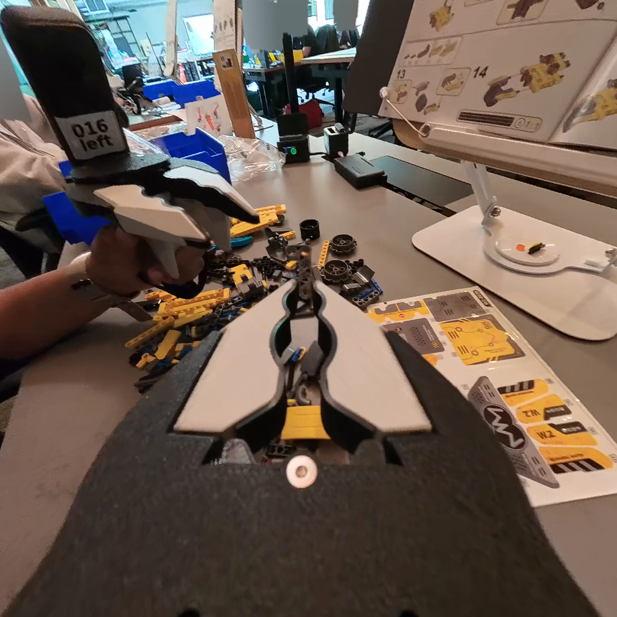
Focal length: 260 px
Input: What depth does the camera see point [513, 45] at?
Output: about 0.193 metres
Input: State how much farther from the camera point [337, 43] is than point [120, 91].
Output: about 1.694 metres
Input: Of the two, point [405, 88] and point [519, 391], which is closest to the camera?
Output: point [519, 391]
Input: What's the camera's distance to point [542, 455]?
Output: about 0.179 metres
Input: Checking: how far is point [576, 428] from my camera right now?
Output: about 0.187 metres
